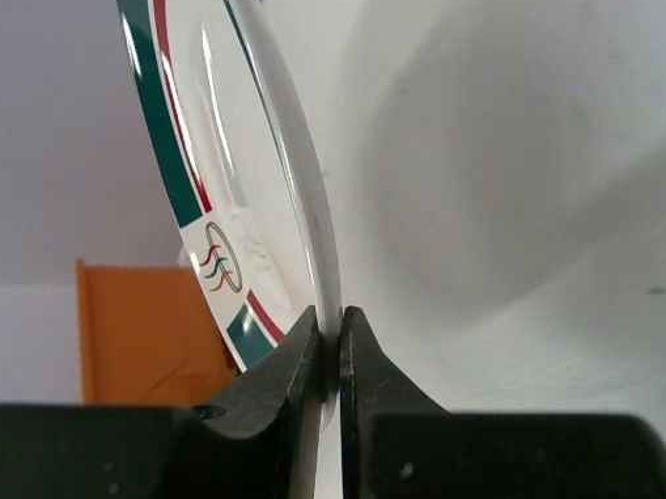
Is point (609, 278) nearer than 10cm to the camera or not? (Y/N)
N
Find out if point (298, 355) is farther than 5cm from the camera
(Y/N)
Y
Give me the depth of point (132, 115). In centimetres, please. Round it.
66cm
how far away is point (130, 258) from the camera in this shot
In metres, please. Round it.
0.99m
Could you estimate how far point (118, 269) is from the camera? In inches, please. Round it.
25in
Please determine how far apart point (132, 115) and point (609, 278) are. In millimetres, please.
627mm
